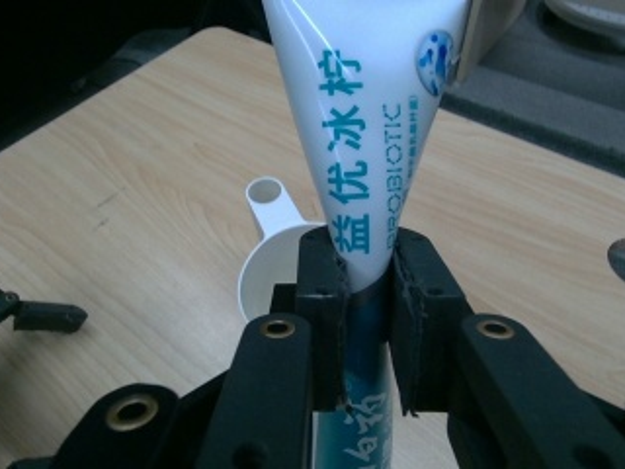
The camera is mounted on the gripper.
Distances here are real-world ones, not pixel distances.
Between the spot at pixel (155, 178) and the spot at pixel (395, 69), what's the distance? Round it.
I'd say 37 centimeters.
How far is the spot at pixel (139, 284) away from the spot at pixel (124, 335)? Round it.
~4 centimeters
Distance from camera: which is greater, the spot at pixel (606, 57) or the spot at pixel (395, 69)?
It's the spot at pixel (606, 57).
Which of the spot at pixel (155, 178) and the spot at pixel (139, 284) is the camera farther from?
That's the spot at pixel (155, 178).
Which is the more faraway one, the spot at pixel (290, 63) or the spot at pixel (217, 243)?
The spot at pixel (217, 243), by depth.
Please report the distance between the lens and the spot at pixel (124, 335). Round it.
31 centimeters, roughly.
